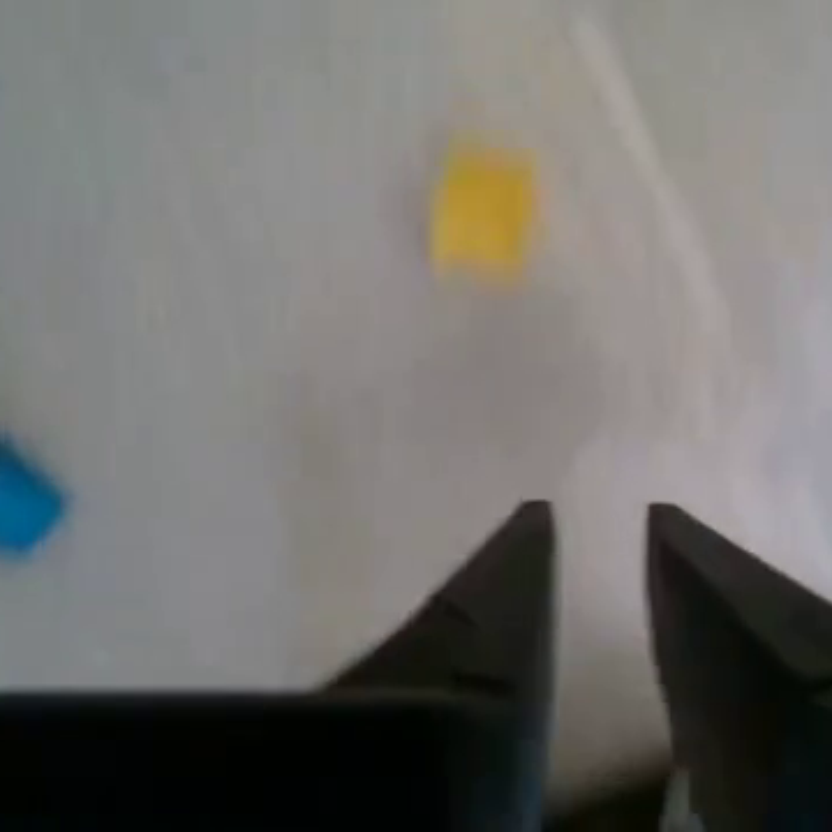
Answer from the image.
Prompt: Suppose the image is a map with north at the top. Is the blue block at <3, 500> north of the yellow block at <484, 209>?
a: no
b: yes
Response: a

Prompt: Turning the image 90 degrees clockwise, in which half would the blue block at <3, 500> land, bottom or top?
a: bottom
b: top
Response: b

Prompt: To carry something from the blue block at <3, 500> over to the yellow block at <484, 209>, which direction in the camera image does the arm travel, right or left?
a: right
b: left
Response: a

